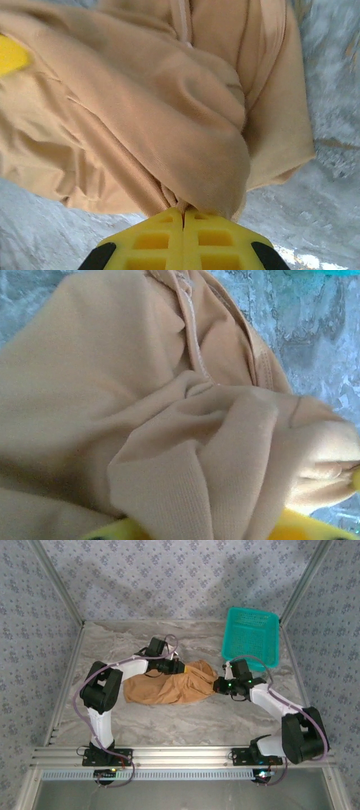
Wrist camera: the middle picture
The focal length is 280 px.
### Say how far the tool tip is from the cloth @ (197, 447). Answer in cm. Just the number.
2.5

